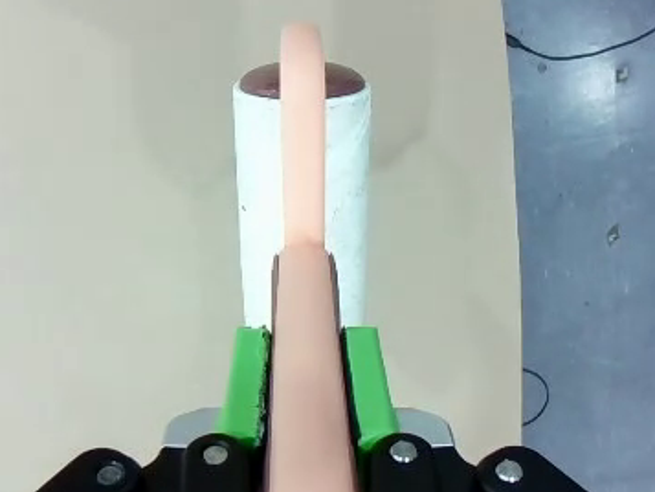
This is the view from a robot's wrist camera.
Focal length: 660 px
Prompt: For this image, determine the depth of the roller at (303, 186).
Response: 16.9 centimeters.

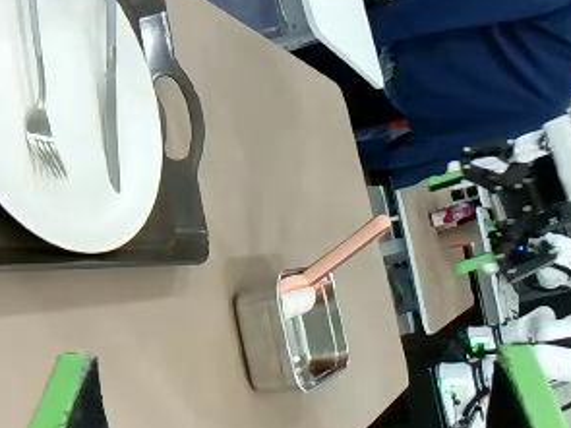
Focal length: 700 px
Prompt: For this image, determine the depth of the spot at pixel (461, 37).
Response: 188.2 centimeters.

